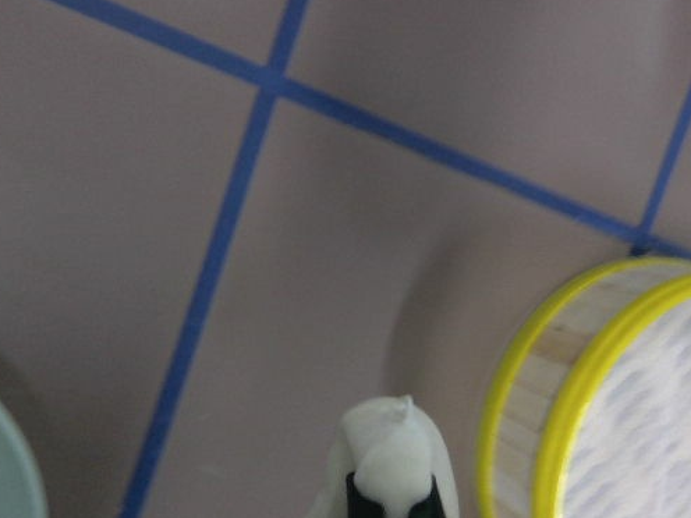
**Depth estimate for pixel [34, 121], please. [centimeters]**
27 centimeters

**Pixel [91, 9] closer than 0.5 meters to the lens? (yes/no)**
Yes

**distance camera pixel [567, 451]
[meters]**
0.31 meters

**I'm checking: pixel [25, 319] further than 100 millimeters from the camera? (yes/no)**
Yes

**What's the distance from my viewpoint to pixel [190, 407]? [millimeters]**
306 millimeters

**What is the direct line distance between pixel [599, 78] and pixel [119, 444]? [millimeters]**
322 millimeters

